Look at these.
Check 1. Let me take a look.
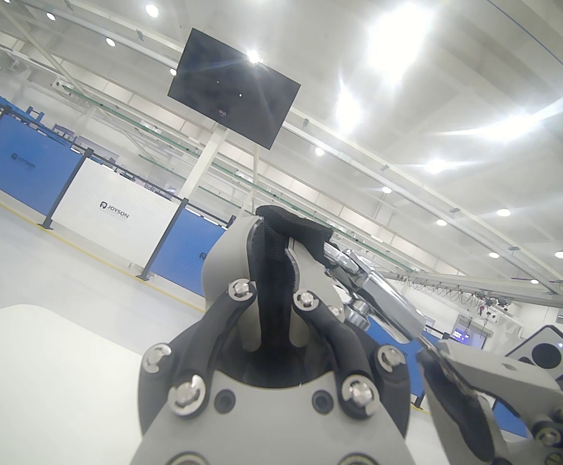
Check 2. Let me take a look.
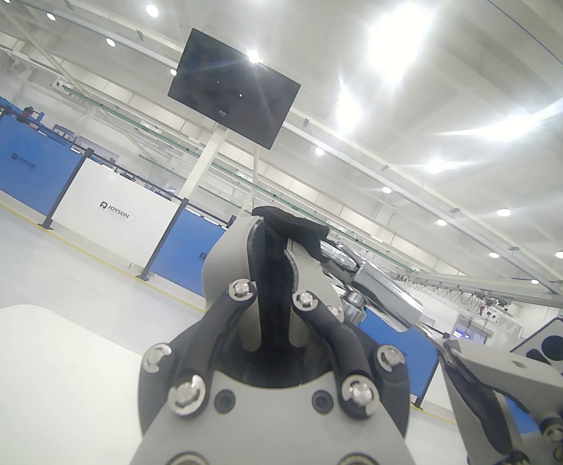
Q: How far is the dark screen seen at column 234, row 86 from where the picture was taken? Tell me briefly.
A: It's 3.37 meters away.
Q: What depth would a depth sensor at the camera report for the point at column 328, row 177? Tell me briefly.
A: It's about 5.77 meters away.
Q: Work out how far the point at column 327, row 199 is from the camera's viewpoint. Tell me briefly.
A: Estimated at 6.18 meters.
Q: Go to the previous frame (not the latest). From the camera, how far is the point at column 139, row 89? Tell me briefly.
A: 5.02 meters or so.
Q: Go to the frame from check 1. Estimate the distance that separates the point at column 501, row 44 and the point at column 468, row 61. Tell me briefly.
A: Roughly 0.43 meters.
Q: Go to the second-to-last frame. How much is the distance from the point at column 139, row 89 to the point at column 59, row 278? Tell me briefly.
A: roughly 4.95 meters
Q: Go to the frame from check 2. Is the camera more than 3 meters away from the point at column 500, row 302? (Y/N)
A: Y.
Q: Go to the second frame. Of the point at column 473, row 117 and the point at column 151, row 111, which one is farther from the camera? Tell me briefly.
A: The point at column 151, row 111 is the more distant one.
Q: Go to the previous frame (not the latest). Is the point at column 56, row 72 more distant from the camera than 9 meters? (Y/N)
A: N.
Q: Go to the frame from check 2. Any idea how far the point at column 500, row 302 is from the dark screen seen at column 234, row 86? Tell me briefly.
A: Around 8.06 meters, point to point.
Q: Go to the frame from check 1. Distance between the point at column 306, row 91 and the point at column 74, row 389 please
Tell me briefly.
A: I get 4.93 meters.
